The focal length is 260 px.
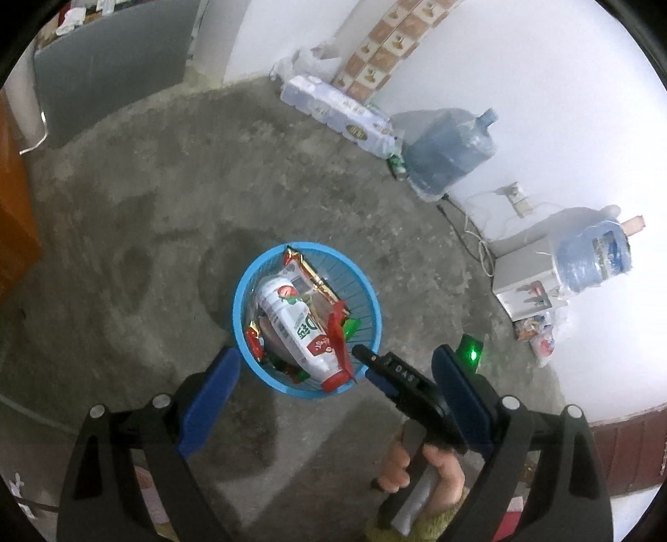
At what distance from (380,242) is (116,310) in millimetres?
740

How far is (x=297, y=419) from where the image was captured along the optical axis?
49.8cm

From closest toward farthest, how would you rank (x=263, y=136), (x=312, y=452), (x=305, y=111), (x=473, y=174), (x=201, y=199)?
(x=312, y=452) < (x=201, y=199) < (x=263, y=136) < (x=305, y=111) < (x=473, y=174)

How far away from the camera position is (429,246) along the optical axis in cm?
90.8

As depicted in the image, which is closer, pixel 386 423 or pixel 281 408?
pixel 281 408

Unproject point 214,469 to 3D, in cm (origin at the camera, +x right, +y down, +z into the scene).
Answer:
(-24.8, 40.7, 37.3)

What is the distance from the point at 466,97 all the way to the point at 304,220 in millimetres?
835

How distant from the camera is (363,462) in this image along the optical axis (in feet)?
1.710

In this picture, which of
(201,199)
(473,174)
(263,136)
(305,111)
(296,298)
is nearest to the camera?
(296,298)

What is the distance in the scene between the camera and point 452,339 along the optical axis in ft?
2.659

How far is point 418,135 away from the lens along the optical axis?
995mm

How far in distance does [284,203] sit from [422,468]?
65.4cm

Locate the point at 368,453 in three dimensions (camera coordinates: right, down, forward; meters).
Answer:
(0.090, 0.464, 0.536)

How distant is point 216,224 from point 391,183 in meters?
0.654

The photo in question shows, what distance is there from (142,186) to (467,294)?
3.767 ft

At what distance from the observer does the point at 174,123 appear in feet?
1.938

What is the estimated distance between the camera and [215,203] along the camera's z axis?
58.3 centimetres

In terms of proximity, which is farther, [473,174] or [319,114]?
[473,174]

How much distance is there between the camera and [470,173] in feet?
3.249

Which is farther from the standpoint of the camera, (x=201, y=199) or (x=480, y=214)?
(x=480, y=214)

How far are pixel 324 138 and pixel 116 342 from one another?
0.886m

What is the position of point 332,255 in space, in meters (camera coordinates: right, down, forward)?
(-0.002, -0.026, 0.433)

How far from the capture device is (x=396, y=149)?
36.70 inches
